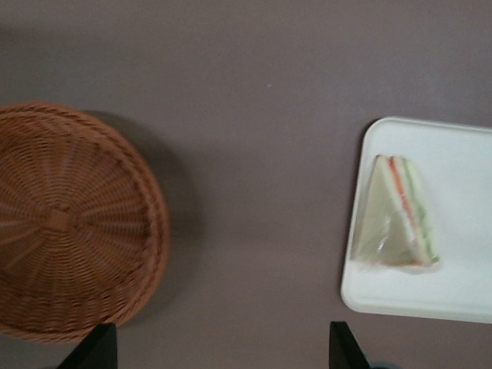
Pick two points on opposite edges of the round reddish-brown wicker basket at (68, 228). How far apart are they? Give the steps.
Real size ≈ 28.1 cm
Edges: (67, 107), (67, 341)
Size in pixels = 341 - 107 = 234 px
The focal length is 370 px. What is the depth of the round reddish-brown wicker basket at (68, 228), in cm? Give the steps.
Depth = focal length × real size / size in pixels = 370 × 28.1 / 234 = 44.4 cm
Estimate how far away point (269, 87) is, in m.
0.47
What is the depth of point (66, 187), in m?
0.46
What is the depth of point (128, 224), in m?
0.47
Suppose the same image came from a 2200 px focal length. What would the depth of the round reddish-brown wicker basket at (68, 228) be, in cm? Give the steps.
Depth = focal length × real size / size in pixels = 2200 × 28.1 / 234 = 264.2 cm
